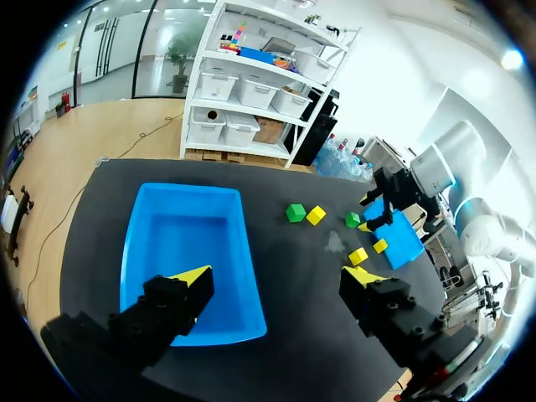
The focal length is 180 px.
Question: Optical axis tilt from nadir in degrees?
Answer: 47°

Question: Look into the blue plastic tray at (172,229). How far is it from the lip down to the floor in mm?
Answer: 66 mm

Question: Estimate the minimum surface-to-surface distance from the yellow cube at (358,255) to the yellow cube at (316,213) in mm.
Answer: 110 mm

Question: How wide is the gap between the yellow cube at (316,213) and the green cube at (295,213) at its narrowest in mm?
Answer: 23 mm

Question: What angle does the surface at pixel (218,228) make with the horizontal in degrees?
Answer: 1°

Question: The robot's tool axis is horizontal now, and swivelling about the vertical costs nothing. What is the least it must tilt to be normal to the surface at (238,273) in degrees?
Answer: 6°

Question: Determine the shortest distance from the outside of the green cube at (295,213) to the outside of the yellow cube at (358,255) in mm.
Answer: 143 mm

